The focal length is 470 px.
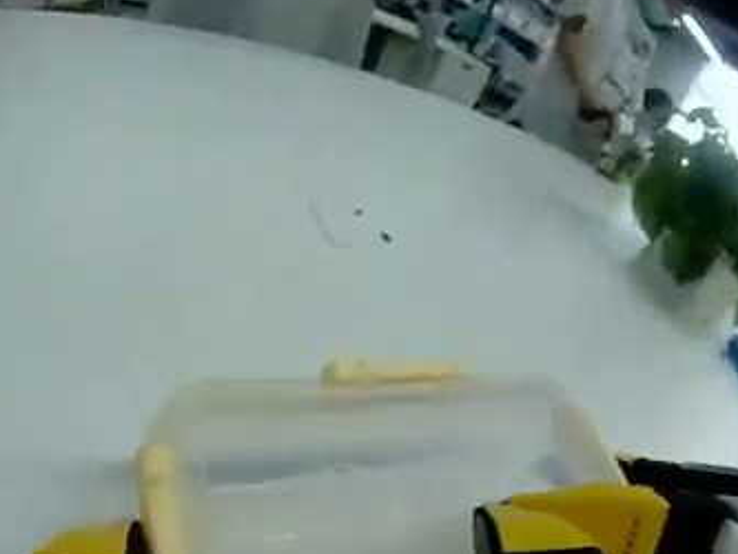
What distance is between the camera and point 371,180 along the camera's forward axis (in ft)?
1.523

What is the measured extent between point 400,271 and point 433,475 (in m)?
0.178

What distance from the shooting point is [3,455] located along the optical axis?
0.437ft

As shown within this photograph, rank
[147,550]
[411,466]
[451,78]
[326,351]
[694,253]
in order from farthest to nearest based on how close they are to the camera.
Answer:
1. [451,78]
2. [694,253]
3. [326,351]
4. [411,466]
5. [147,550]

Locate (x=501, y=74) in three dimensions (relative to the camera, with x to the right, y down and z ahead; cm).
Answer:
(149.4, -220.7, 467.5)

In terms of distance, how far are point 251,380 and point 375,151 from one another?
37.9 centimetres

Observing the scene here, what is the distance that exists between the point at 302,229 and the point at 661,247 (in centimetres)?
59.9

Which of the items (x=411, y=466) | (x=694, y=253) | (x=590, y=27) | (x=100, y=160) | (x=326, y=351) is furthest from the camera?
(x=590, y=27)

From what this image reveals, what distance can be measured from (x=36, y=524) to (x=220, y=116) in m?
0.418

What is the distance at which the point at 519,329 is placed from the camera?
36.7cm

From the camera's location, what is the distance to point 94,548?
0.251 ft

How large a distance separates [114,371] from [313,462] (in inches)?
3.92

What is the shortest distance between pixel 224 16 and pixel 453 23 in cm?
412.9

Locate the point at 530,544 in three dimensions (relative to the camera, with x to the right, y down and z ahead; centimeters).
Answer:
(3.7, 5.6, 8.5)

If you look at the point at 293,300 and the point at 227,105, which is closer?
the point at 293,300

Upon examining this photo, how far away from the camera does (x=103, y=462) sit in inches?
6.10

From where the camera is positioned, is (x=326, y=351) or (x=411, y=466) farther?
(x=326, y=351)

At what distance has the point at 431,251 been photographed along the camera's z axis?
0.400 m

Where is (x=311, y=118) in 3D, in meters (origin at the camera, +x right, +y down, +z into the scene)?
(-0.066, -0.191, 0.541)

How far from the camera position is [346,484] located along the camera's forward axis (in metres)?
0.183

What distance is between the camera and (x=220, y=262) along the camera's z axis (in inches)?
10.87

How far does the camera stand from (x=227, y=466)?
17.0cm

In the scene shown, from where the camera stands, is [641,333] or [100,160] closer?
[100,160]
